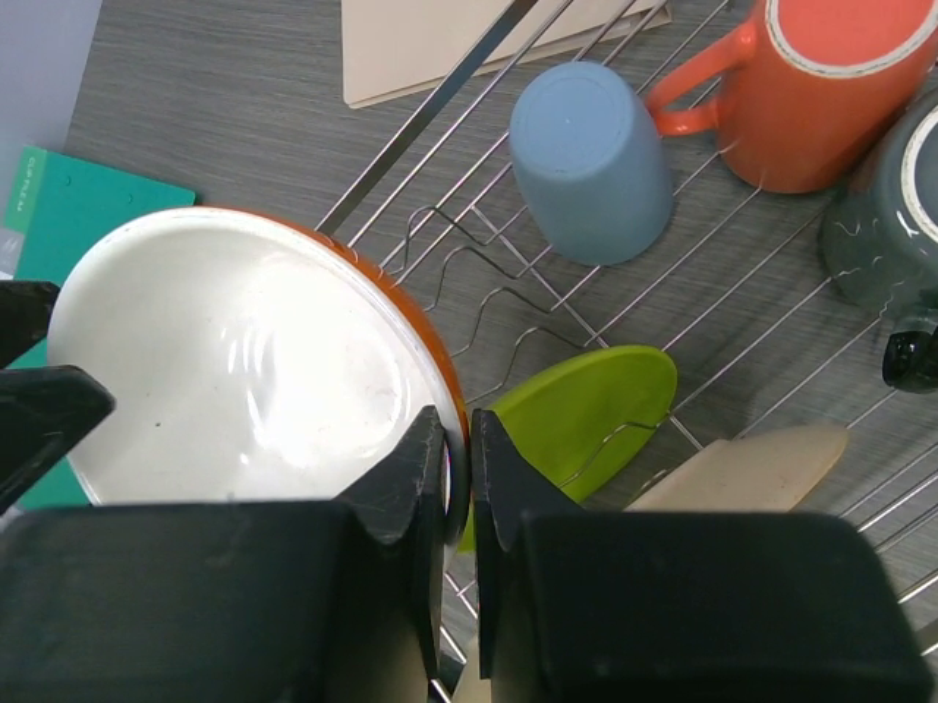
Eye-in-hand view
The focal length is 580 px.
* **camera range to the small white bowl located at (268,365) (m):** 0.165
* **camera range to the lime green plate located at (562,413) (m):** 0.249
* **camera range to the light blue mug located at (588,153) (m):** 0.230
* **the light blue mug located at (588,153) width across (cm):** 6.4
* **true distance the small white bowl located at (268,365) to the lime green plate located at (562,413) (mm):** 131
